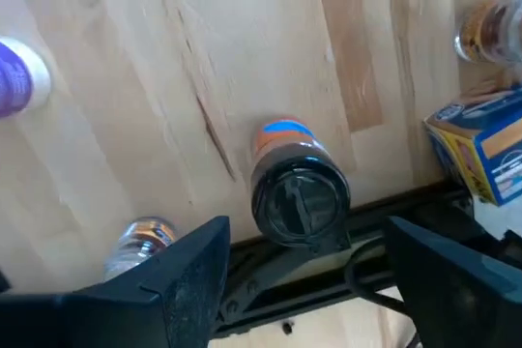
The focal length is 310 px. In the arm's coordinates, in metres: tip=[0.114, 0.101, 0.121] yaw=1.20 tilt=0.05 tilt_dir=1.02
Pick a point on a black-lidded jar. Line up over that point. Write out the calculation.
Black-lidded jar: at (300, 188)
Spot straight below the gripper: (300, 192)
Error right in the picture ≈ 0.000 m
Error up in the picture ≈ 0.002 m
Picture right, in the arm's axes = (cos(yaw), sin(yaw)) = (cos(1.20), sin(1.20)) = (0.362, 0.932)
Picture up, in the arm's axes = (-sin(yaw), cos(yaw)) = (-0.932, 0.362)
Move = error right × picture right + error up × picture up = 0.000 × (0.362, 0.932) + 0.002 × (-0.932, 0.362) = (-0.002, 0.001) m
Goal = tip + move = (0.114, 0.101) + (-0.002, 0.001) = (0.112, 0.102) m
Distance to move = √((-0.002)² + 0.001²) = 0.002 m
Already lined up (within 0.02 m)? 0.002 < 0.02, so yes
